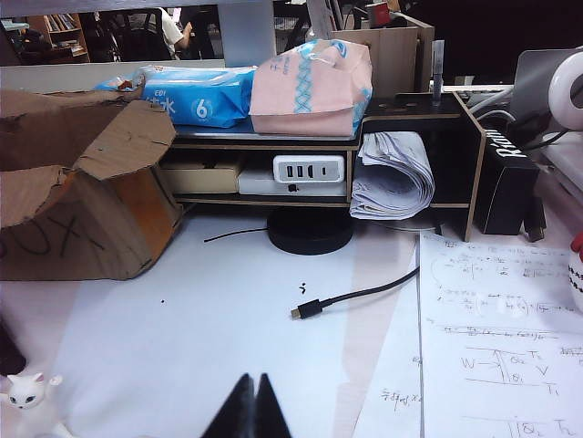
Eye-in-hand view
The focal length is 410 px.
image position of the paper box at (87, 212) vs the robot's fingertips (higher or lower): higher
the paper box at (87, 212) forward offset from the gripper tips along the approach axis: 239 mm
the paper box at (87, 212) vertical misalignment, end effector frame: down by 100 mm
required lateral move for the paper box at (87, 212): left
